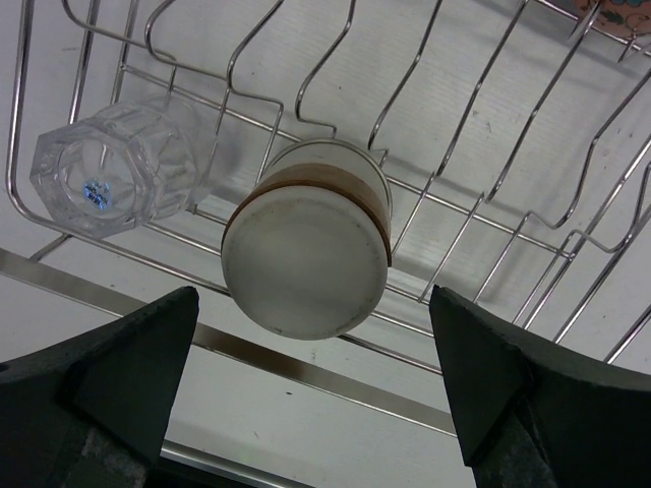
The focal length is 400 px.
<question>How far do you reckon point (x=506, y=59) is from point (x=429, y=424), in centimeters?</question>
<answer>Approx. 20.0cm.</answer>
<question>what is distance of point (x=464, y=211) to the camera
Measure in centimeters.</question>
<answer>Approx. 25.1cm.</answer>
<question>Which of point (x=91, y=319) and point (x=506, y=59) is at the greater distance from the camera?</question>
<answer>Point (x=91, y=319).</answer>
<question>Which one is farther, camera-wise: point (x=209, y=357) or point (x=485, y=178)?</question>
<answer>Point (x=209, y=357).</answer>
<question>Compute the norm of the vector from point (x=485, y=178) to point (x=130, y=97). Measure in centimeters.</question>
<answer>Approx. 22.2cm.</answer>
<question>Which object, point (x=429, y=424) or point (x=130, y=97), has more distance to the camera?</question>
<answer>Point (x=130, y=97).</answer>
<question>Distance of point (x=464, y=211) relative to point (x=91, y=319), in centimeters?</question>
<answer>Approx. 27.6cm.</answer>
